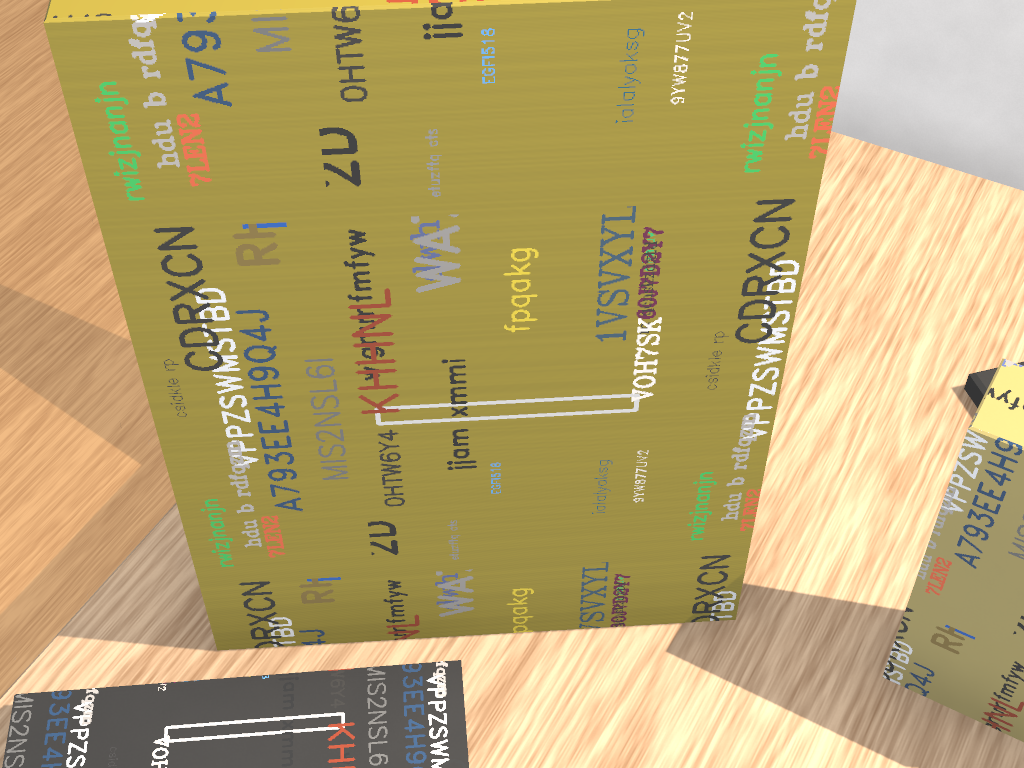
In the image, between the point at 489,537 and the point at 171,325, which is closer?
the point at 171,325

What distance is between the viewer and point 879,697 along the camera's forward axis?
569 mm

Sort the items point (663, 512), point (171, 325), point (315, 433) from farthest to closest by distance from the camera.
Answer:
point (663, 512)
point (315, 433)
point (171, 325)

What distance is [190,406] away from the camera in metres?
0.478

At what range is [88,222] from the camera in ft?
6.700

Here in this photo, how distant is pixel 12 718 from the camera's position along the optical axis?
55.3 cm

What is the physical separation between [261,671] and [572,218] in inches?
9.87

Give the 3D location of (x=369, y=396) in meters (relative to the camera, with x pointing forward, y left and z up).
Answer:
(0.480, 0.047, -0.004)

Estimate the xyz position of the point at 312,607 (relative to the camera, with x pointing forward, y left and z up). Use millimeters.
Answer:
(567, 78, -87)

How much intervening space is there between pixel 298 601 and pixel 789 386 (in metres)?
0.259

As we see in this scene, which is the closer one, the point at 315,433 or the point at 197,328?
the point at 197,328

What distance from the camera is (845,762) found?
550 millimetres

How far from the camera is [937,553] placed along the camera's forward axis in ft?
1.677

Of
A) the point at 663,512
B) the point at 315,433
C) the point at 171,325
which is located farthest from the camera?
the point at 663,512

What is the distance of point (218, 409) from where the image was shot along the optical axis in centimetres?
48.0

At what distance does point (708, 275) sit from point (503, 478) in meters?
0.114

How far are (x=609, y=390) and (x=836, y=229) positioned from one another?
31.7cm

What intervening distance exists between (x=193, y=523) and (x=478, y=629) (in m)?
0.129

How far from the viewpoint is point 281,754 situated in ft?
1.778

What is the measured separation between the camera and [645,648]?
1.920ft

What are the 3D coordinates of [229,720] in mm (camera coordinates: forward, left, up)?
(552, 108, -128)

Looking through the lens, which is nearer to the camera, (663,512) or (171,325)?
(171,325)

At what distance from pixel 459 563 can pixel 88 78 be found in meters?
0.243
